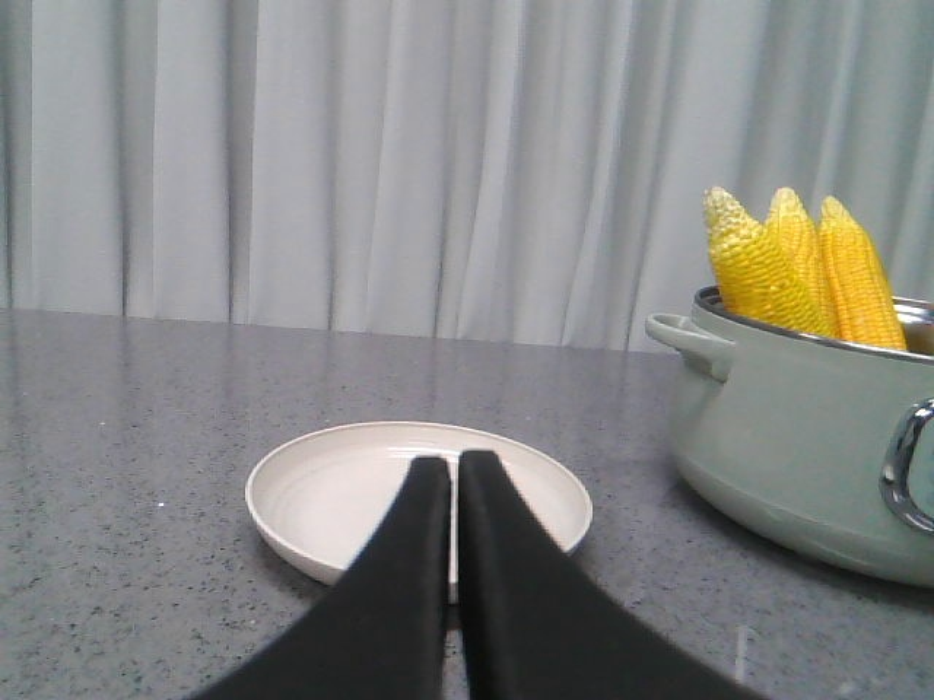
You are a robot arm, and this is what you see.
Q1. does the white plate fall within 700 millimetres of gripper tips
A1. Yes.

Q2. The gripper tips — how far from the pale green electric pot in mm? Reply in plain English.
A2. Close to 330 millimetres.

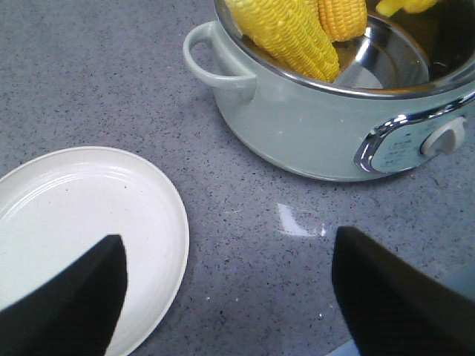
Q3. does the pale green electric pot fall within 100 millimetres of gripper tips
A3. No.

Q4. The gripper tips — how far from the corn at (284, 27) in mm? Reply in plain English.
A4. Close to 188 millimetres.

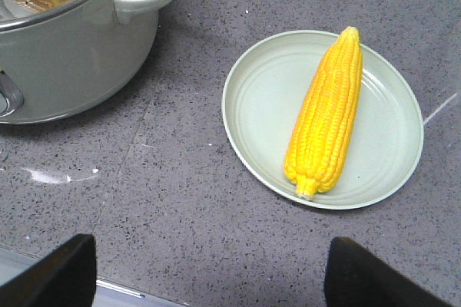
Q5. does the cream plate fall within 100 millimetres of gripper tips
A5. No.

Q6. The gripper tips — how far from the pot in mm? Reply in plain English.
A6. Close to 225 millimetres.

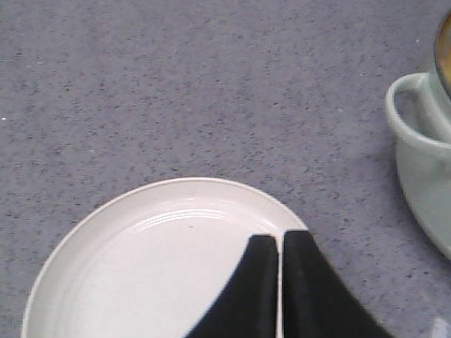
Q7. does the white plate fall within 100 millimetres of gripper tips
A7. No.

